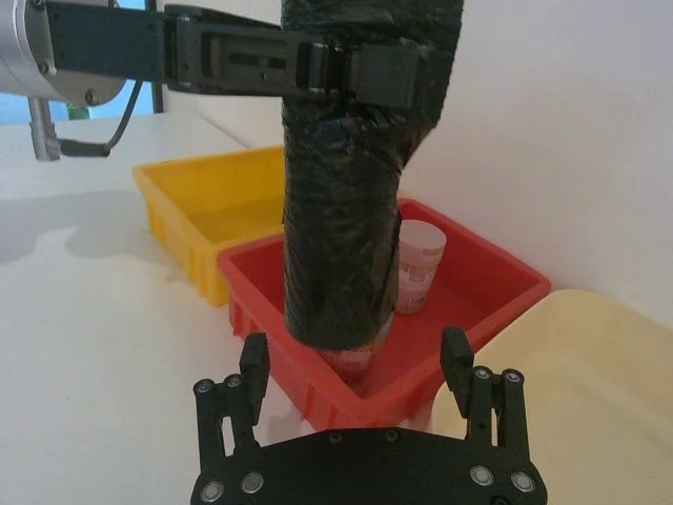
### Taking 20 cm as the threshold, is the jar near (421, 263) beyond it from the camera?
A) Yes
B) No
A) Yes

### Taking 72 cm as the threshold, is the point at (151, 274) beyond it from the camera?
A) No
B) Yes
A) No

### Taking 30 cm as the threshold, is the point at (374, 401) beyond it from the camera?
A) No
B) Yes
A) No

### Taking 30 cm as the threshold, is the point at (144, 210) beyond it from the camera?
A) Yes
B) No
A) Yes

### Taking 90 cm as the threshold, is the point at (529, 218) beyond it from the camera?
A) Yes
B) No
B) No

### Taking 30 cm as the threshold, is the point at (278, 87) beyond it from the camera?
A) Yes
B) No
B) No

